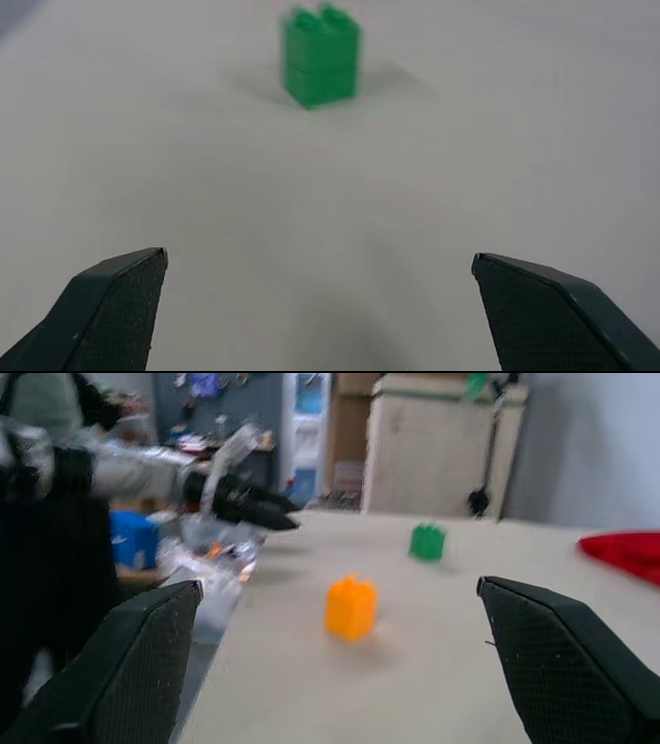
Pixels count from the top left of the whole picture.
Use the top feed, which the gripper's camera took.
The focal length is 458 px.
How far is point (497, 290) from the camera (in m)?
0.09
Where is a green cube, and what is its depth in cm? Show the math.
Pixel: (322, 54)
Edge pixels: (322, 4), (322, 105)
Apparent span = 105 - 4 = 101 px
Real span ~ 5.6 cm
Distance = focal length * real span / apparent span = 458 * 5.6 / 101 = 25.4 cm
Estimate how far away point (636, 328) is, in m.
0.07
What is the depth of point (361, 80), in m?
0.28
